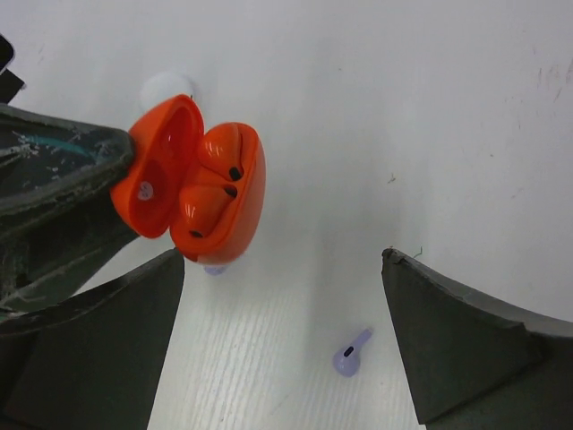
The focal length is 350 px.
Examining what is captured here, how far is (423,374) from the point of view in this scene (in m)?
0.105

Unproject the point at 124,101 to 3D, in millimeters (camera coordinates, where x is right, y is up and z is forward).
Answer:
(-155, 109, 330)

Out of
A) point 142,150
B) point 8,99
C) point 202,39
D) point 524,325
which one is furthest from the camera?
point 202,39

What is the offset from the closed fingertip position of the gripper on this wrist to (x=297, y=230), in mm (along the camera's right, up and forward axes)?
(10, 6, 111)

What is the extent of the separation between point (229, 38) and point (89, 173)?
0.928 ft

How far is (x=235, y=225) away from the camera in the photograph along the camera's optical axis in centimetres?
10.6

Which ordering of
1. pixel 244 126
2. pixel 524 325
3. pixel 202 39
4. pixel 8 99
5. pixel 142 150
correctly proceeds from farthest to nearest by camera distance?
pixel 202 39 > pixel 8 99 > pixel 244 126 > pixel 142 150 > pixel 524 325

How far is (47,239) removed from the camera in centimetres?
12.1

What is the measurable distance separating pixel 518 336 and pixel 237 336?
21.0 centimetres

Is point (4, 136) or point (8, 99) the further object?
point (8, 99)

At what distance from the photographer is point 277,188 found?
27.3 cm

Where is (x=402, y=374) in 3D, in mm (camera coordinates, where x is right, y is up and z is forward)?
(74, -100, 220)

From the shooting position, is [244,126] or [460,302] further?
[244,126]

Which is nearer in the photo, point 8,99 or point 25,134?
point 25,134

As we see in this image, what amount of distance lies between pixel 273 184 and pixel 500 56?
0.201 metres

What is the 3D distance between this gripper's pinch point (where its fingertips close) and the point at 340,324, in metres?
0.110

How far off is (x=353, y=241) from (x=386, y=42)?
6.78 inches

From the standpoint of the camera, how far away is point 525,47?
0.265 metres

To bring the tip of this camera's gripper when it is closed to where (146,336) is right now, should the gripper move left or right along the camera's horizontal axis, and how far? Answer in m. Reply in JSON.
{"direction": "left", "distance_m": 0.042}

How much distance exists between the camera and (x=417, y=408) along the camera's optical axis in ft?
0.362

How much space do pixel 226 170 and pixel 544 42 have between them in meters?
0.289

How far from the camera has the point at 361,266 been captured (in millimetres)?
244

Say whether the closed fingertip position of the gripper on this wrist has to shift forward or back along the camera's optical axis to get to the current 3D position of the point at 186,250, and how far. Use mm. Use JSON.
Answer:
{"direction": "back", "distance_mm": 44}

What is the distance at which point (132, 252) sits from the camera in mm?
284

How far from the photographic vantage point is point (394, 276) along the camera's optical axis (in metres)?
0.133

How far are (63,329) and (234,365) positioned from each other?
0.630 ft

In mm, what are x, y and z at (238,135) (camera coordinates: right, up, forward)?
(-15, 26, 113)
